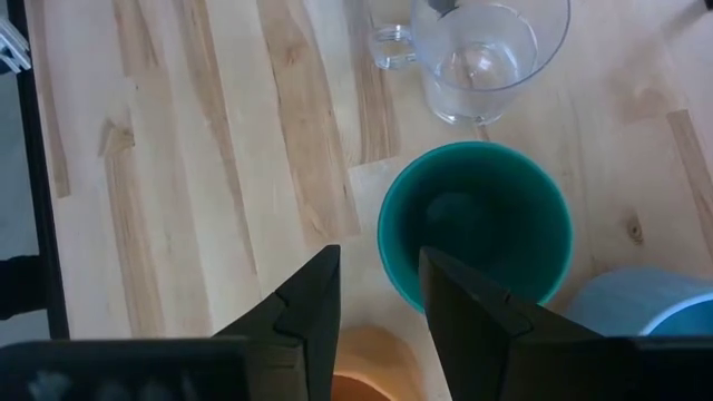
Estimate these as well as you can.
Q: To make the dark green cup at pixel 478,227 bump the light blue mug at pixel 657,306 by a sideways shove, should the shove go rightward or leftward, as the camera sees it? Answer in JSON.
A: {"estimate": "rightward"}
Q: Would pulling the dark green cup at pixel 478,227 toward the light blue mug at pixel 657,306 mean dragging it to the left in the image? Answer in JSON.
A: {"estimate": "no"}
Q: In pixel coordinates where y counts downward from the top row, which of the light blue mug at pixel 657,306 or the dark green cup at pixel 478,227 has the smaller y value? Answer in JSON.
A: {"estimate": "the dark green cup"}
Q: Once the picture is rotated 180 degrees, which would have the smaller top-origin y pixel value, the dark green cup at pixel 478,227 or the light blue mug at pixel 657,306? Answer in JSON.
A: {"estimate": "the light blue mug"}
